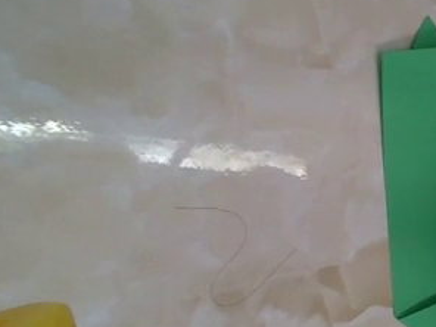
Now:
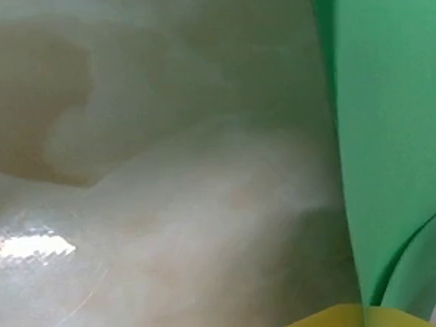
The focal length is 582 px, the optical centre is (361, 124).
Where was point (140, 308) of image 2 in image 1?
out of view
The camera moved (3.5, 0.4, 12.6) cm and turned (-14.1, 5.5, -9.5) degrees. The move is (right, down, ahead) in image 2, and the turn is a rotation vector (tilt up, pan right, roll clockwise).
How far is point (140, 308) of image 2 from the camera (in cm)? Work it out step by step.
Match in image 1: out of view, so can't triangulate
Depth ~ 11.8 cm
